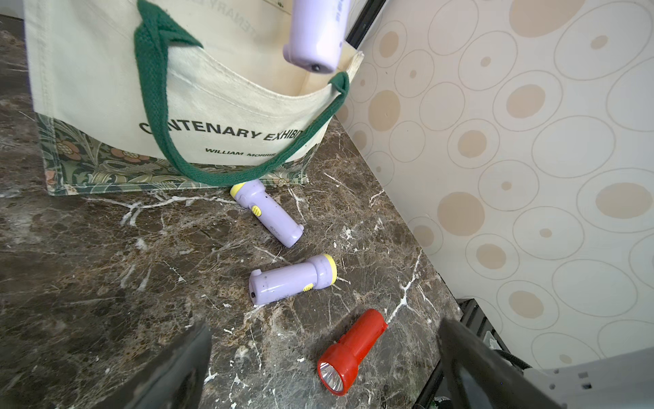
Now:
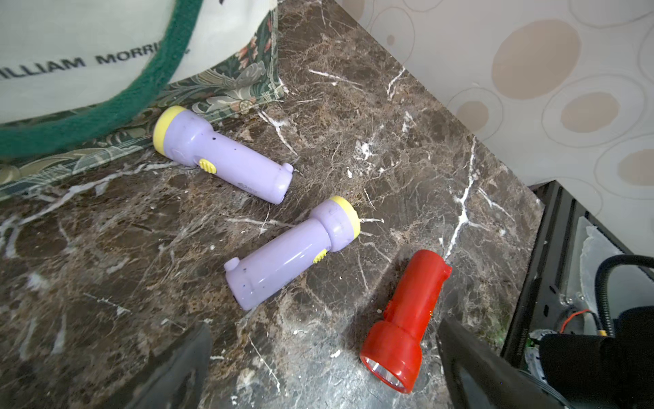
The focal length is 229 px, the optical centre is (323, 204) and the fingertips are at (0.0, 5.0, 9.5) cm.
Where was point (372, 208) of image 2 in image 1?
[344, 272]
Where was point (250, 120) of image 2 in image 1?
[282, 191]
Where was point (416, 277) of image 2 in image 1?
[364, 323]
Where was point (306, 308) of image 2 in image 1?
[289, 321]
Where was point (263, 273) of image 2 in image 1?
[274, 284]
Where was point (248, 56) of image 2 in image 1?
[298, 161]
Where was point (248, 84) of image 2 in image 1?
[288, 171]
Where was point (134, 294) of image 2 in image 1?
[190, 272]
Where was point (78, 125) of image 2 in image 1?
[228, 178]
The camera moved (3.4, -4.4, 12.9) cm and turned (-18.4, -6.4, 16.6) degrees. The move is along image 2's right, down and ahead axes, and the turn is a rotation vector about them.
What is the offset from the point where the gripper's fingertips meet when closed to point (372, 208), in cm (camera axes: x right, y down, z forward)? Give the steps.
Same point in image 1: (344, 272)
Lens distortion: small, but non-square pixels can throw off triangulation
Depth by eye: about 27.5 cm
Right of the camera = (x - centre x) * depth / focal length = (372 - 323) * 27.5 / 229 = 5.9 cm
Down from the camera = (y - centre y) * depth / focal length = (208 - 204) * 27.5 / 229 = 0.5 cm
Offset = (right, down, depth) - fingertips = (5.9, 0.5, 27.5) - (0.0, 5.0, 9.5) = (5.9, -4.5, 18.0) cm
If I closed now, would that point be between the fingertips? no
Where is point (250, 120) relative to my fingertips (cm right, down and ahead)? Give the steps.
Same point in image 1: (282, 191)
Lens distortion: small
Without the rotation = (282, 191) rotated by (18.4, 6.4, -16.6) degrees = (293, 125)
Disparity in x = 293 - 250 = 43 px
Pixels from centre = 293 - 323 = -30 px
Depth = (focal length * move right - pixels from centre * move ahead) / disparity = (229 * 3.4 - (-30) * 12.9) / 43 = (778.6 - (-387)) / 43 = 1165.6 / 43 = 27.1 cm
Right of the camera: about -8.7 cm
Down from the camera: about -9.3 cm
Offset = (right, down, depth) - fingertips = (-8.7, -9.3, 27.1) - (0.0, 5.0, 9.5) = (-8.7, -14.3, 17.6) cm
If I closed now, would that point be between the fingertips? no
